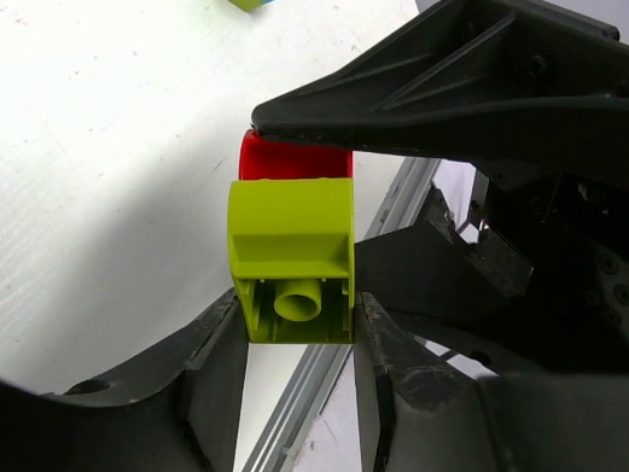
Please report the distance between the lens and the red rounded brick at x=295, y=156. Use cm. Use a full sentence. Measured from the camera, the red rounded brick at x=295, y=156 is 14.6 centimetres away.
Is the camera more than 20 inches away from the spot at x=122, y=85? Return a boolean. false
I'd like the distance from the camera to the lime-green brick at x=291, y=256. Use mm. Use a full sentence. The lime-green brick at x=291, y=256 sits 122 millimetres from the camera.
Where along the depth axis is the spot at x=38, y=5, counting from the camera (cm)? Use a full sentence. The spot at x=38, y=5 is at a depth of 22.8 centimetres.
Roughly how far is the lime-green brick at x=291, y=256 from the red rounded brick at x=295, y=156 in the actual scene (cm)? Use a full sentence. The segment joining the lime-green brick at x=291, y=256 and the red rounded brick at x=295, y=156 has a length of 3.8 centimetres.
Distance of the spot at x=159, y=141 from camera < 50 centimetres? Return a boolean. true
